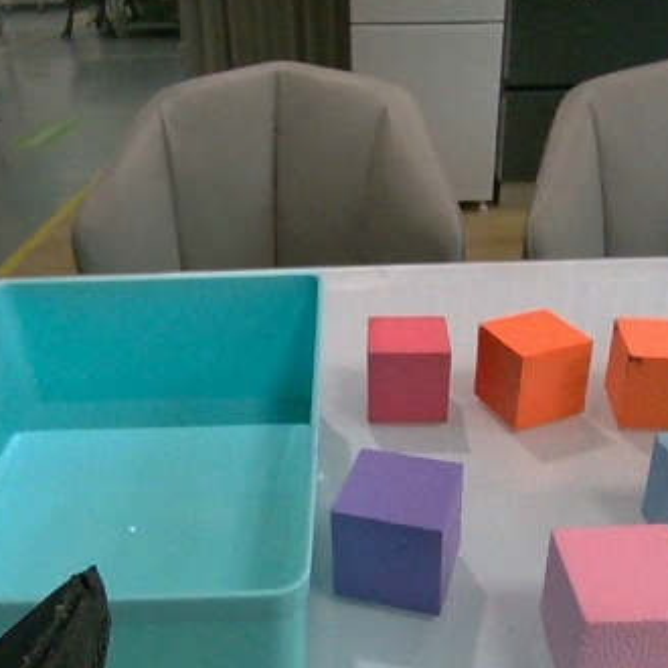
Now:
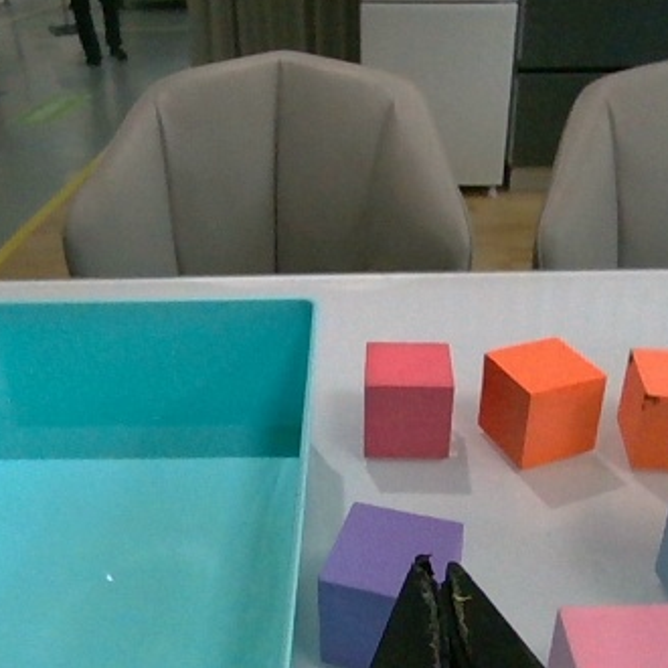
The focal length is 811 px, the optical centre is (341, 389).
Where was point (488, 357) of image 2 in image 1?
[483, 327]
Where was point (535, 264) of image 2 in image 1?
[525, 255]
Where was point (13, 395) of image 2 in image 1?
[35, 372]
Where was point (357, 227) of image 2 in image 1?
[354, 226]
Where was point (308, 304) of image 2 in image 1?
[314, 279]
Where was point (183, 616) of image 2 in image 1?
[203, 560]
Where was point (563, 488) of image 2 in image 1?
[555, 446]
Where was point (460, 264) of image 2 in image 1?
[453, 257]
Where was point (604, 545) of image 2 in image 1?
[594, 493]
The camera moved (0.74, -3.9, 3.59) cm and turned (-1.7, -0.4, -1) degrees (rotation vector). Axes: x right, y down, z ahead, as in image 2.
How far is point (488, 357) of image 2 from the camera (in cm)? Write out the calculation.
Same point in image 1: (483, 327)
Lens distortion: small
Without the rotation = (483, 327) rotated by (1.7, 0.4, 1) degrees = (491, 305)
Parallax in y = 305 - 357 = -52 px
Pixels from centre = 305 - 389 = -84 px
Depth = (focal length * move down - pixels from centre * move ahead) / parallax = (811 * (-3.9) - (-84) * 3.59) / (-52) = (-3162.9 - (-301.56)) / (-52) = -2861.34 / (-52) = 55.0 cm
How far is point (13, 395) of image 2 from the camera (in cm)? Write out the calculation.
Same point in image 1: (35, 372)
Lens distortion: small
Without the rotation = (35, 372) rotated by (1.7, 0.4, 1) degrees = (42, 343)
Parallax in y = 343 - 395 = -52 px
Pixels from centre = 343 - 389 = -46 px
Depth = (focal length * move down - pixels from centre * move ahead) / parallax = (811 * (-3.9) - (-46) * 3.59) / (-52) = (-3162.9 - (-165.14)) / (-52) = -2997.76 / (-52) = 57.6 cm
